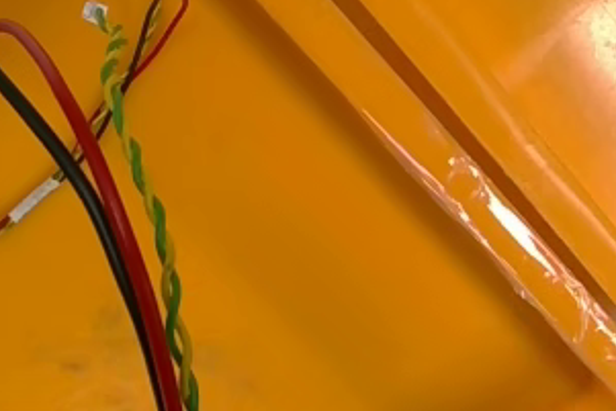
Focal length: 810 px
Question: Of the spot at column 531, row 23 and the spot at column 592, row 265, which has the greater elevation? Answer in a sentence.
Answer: The spot at column 592, row 265 is higher.

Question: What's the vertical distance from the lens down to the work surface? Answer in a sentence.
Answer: It's 28.9cm up.

